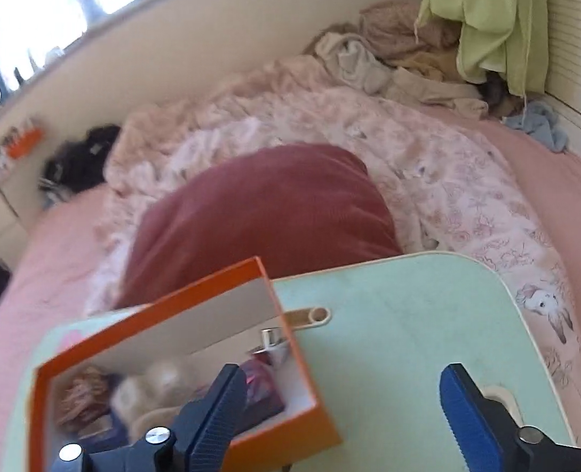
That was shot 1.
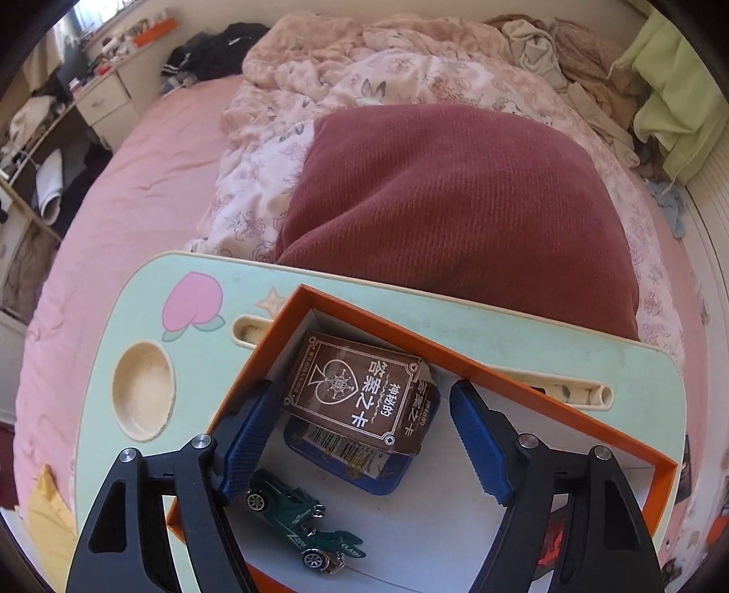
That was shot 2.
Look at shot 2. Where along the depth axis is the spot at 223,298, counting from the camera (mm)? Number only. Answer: 196
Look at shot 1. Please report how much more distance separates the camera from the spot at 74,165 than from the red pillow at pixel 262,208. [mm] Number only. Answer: 932
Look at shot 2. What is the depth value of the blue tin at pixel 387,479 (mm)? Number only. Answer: 120
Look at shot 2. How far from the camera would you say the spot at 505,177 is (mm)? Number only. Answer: 170
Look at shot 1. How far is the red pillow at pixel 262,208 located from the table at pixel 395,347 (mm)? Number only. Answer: 194
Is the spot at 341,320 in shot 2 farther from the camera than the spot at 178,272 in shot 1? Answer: no
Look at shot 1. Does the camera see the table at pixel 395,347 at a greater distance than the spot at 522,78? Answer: no
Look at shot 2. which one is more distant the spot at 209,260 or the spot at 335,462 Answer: spot at 209,260
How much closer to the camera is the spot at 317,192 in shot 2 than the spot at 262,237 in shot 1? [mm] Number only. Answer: 101
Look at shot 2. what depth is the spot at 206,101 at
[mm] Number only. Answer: 636
